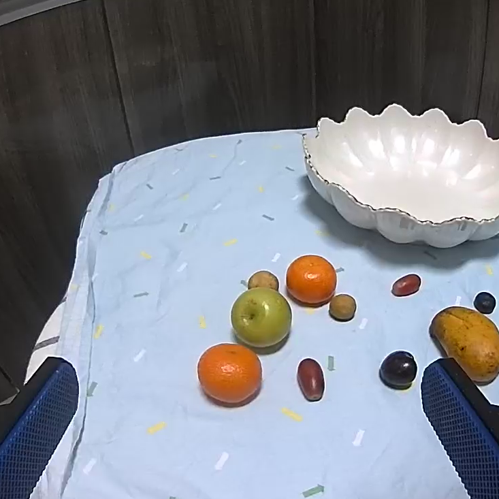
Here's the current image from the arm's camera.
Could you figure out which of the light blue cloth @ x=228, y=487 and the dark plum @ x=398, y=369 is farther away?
the dark plum
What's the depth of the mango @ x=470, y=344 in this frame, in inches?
11.0 inches
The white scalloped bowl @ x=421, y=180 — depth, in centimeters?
52.1 centimeters
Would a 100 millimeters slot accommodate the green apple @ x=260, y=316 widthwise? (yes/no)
yes
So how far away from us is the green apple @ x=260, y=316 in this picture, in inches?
12.5 inches
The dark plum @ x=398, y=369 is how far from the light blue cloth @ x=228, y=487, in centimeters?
14.8 centimeters
